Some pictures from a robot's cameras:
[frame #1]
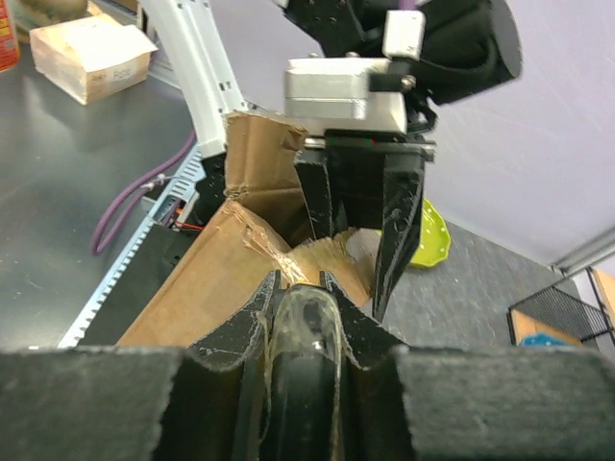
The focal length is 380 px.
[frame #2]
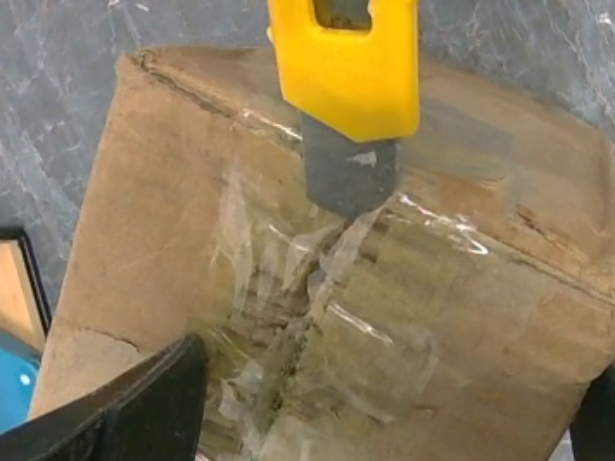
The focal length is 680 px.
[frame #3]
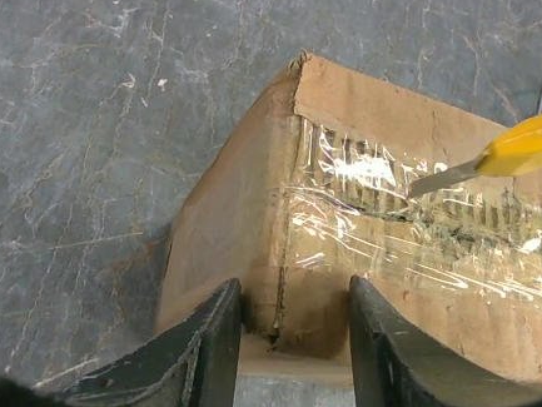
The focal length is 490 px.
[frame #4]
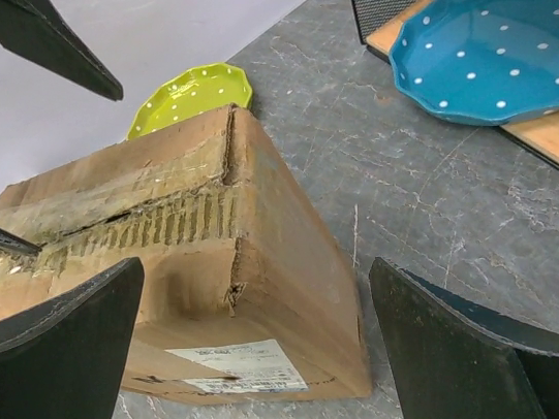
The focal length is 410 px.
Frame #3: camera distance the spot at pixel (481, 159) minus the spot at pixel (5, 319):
-202 mm
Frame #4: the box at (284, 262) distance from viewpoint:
178 mm
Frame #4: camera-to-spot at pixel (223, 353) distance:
193 mm
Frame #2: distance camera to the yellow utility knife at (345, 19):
100 mm
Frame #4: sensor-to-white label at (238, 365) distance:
219 mm
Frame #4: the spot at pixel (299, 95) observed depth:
512 mm
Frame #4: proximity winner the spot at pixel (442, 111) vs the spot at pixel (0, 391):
The spot at pixel (0, 391)
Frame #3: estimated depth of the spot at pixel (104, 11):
397 mm
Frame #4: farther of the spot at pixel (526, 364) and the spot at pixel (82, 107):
The spot at pixel (82, 107)
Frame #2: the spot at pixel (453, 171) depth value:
117 mm
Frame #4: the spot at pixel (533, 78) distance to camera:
367 mm
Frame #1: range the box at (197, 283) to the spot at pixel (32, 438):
233 mm
